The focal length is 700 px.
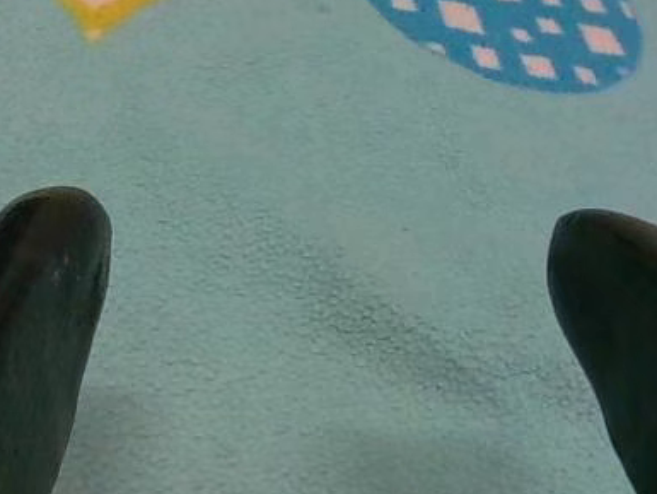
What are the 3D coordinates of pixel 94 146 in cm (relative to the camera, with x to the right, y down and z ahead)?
(-6.2, -2.7, 17.9)

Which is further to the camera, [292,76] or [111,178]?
[292,76]

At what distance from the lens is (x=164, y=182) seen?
178 millimetres

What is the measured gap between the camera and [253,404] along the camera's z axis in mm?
148

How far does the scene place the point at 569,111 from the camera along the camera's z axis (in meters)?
0.25

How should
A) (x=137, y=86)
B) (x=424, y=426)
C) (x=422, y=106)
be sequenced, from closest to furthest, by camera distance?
(x=424, y=426), (x=137, y=86), (x=422, y=106)

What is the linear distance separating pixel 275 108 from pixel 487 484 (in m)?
0.12

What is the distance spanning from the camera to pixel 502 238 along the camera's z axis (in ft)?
0.65

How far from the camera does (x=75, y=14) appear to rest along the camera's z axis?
20.7 cm

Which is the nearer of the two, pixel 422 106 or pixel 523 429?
pixel 523 429

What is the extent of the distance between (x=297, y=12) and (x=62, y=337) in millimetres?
185

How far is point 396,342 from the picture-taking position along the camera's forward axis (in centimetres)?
16.6

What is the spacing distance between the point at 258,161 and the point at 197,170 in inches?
0.70

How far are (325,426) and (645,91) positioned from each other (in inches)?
7.82

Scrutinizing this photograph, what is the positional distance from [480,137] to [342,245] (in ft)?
0.24

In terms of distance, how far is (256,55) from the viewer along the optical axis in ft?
0.72

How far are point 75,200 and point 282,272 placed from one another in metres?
0.08

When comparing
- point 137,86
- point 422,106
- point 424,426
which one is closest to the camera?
point 424,426

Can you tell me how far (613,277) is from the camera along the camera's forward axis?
89 millimetres

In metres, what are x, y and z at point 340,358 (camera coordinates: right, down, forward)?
(0.002, 0.025, 0.160)

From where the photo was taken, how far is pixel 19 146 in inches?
6.78

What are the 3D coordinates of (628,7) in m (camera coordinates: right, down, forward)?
(0.133, -0.106, 0.308)

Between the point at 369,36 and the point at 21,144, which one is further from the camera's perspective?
the point at 369,36
